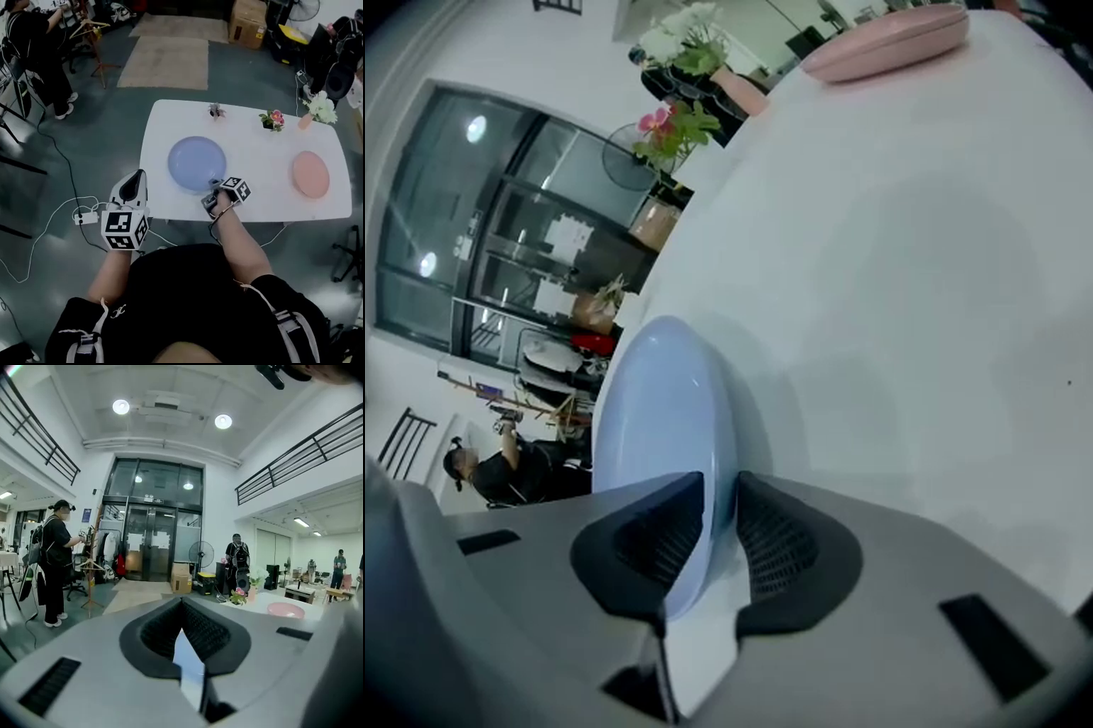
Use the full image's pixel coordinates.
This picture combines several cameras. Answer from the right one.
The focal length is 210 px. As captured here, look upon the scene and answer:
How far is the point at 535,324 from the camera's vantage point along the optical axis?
101.47 inches

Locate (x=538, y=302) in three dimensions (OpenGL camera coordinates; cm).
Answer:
(-283.4, 94.3, -249.3)

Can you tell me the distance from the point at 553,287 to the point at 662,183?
215.2 cm

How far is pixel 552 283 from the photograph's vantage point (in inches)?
97.70

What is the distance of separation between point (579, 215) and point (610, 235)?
519 mm

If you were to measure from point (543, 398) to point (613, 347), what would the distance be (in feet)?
4.706

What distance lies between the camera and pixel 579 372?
3018 millimetres

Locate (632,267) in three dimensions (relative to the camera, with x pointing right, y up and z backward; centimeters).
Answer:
(-147.1, 149.3, -294.6)

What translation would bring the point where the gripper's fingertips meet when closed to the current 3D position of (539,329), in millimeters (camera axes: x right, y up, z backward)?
(-2831, 598, -2464)

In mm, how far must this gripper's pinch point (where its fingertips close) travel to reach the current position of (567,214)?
3594

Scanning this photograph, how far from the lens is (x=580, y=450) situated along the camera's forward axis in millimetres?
1981

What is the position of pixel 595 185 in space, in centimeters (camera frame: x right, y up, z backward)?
(-176.4, 242.9, -213.0)

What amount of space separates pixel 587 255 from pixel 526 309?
4.126 feet

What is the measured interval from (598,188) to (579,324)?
205.5cm

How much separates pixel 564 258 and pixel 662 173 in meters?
1.787

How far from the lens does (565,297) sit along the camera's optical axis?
2.679m

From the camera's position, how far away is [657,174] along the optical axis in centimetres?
230.1

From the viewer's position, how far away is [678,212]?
2.062 metres

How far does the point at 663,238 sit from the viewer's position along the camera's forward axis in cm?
216.5

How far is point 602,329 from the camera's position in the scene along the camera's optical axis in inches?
127.31
